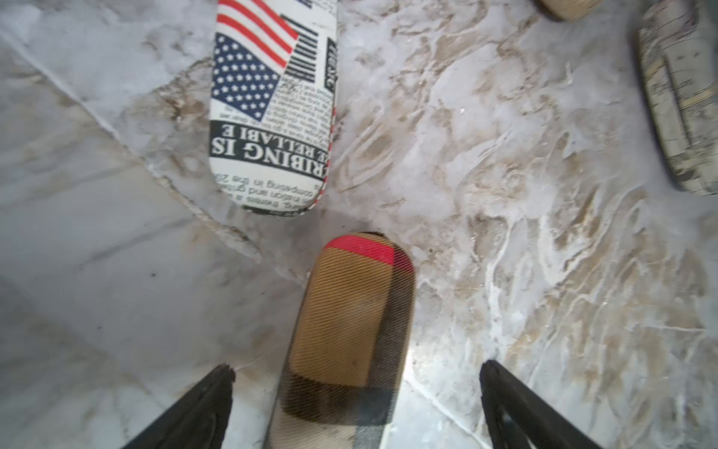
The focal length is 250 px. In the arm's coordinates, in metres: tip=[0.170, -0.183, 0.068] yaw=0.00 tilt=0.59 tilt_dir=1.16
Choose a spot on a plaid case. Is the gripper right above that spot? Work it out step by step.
Plaid case: pixel (340, 381)
Going straight down, the gripper lands at: (341, 350)
Error right in the picture ≈ 0.000 m
Error up in the picture ≈ -0.013 m
Picture right, in the arm's axes = (cos(yaw), sin(yaw)) = (cos(0.00), sin(0.00)) = (1.000, 0.000)
Picture up, in the arm's axes = (-sin(yaw), cos(yaw)) = (0.000, 1.000)
Move = error right × picture right + error up × picture up = 0.000 × (1.000, 0.000) + (-0.013) × (0.000, 1.000) = (0.000, -0.013) m
New position = tip + move = (0.170, -0.183) + (0.000, -0.013) = (0.170, -0.196) m
Distance to move = √(0.000² + (-0.013)²) = 0.013 m
Lined up (within 0.02 m)? 0.013 < 0.02, so yes
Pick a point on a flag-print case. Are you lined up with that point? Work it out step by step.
Flag-print case: pixel (275, 38)
Going straight down, the gripper lands at: (341, 350)
Error right in the picture ≈ -0.032 m
Error up in the picture ≈ 0.142 m
Picture right, in the arm's axes = (cos(yaw), sin(yaw)) = (cos(0.00), sin(0.00)) = (1.000, 0.000)
Picture up, in the arm's axes = (-sin(yaw), cos(yaw)) = (0.000, 1.000)
Move = error right × picture right + error up × picture up = -0.032 × (1.000, 0.000) + 0.142 × (0.000, 1.000) = (-0.032, 0.142) m
New position = tip + move = (0.170, -0.183) + (-0.032, 0.142) = (0.138, -0.041) m
Distance to move = √((-0.032)² + 0.142²) = 0.146 m
Lined up (within 0.02 m)? 0.146 ≥ 0.02, so no
